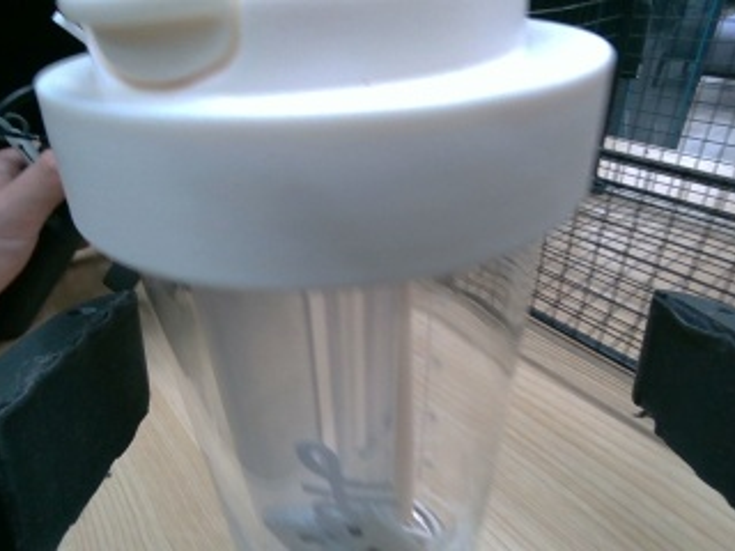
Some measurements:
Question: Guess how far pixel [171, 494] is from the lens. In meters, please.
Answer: Maybe 0.196 m.

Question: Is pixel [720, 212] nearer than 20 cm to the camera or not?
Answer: no

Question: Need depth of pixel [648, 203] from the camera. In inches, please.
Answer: 15.9 in from the camera.

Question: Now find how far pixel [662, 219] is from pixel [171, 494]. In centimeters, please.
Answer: It comes to 37.7 cm.

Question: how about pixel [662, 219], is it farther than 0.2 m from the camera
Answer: yes

